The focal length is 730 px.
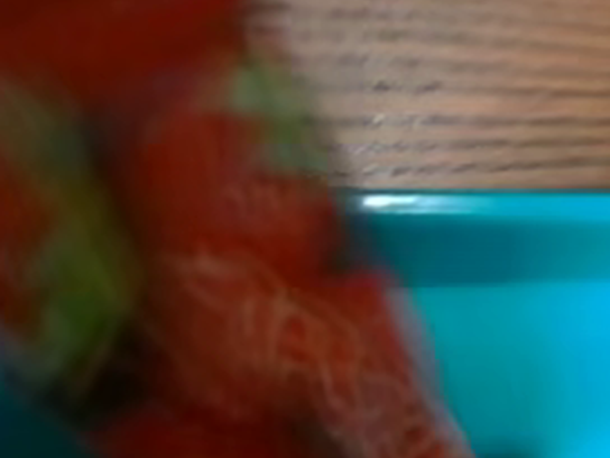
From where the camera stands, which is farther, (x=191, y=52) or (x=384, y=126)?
(x=384, y=126)

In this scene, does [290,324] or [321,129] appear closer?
[290,324]

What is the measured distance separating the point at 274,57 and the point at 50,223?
1.74 inches

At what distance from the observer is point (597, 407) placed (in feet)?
0.379

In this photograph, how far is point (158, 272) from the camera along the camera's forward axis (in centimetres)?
8.4

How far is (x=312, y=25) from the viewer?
11.4 centimetres

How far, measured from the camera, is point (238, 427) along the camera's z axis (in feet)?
0.270

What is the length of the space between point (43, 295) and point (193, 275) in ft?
0.052

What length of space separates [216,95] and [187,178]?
11 millimetres

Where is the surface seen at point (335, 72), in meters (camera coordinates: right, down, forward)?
(0.005, -0.024, 0.114)

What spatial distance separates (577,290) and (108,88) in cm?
7.6

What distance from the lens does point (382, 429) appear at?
78 mm

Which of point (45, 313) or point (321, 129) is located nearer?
point (45, 313)

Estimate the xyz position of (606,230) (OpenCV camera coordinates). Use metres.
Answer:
(0.044, 0.000, 0.102)

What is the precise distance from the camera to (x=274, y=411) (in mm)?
81

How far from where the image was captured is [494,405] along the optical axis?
4.49 inches

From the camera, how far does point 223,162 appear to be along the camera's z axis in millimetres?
87

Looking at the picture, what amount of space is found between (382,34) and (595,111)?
0.038 meters

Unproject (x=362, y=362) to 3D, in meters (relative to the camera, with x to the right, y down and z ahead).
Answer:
(0.006, 0.015, 0.080)

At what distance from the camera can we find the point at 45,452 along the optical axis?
0.110m

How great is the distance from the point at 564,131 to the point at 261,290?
2.47 inches
